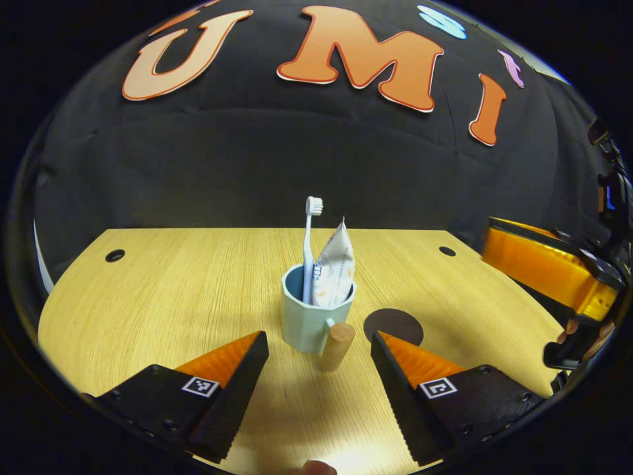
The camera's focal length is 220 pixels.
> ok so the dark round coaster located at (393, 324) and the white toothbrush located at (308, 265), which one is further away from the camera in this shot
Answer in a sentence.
The dark round coaster sits farther back.
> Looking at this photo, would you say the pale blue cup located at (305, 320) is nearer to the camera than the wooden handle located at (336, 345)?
Nope
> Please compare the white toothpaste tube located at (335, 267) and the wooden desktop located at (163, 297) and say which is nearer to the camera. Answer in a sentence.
The white toothpaste tube is closest.
